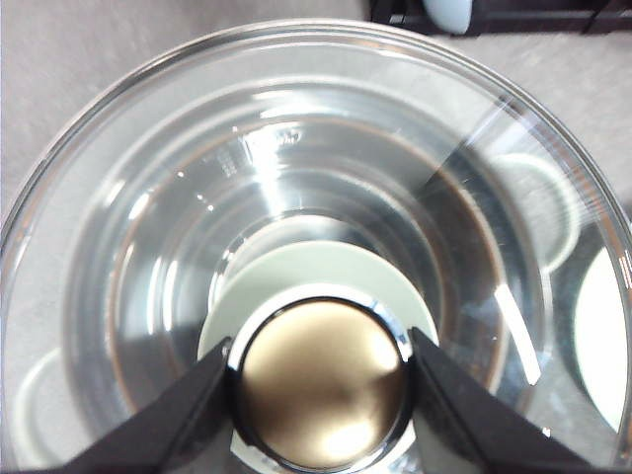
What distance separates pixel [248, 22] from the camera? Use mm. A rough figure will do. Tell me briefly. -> Looking through the camera, pixel [248, 22] is about 384 mm away.
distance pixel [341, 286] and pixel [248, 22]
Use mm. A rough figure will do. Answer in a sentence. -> The actual distance between pixel [341, 286] and pixel [248, 22] is close to 343 mm.
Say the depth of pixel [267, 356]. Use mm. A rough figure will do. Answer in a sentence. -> In this image, the depth of pixel [267, 356] is roughly 106 mm.
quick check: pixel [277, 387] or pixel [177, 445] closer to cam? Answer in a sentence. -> Of the two, pixel [277, 387] and pixel [177, 445], the one nearest the camera is pixel [177, 445].
